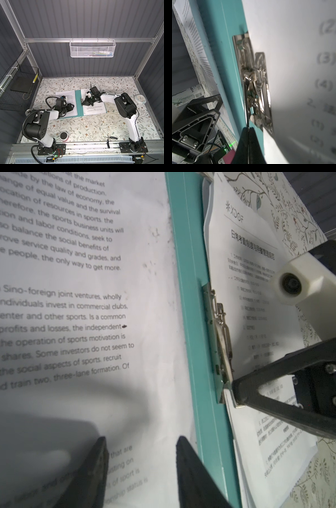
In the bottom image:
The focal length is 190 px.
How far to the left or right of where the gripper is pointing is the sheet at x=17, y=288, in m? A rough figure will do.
0.06 m to the left or so.

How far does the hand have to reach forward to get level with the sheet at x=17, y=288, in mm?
Around 28 mm forward.

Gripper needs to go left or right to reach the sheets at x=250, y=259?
Right, as far as I can tell.

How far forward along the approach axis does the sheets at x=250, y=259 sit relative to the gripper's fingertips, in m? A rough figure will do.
About 0.17 m.

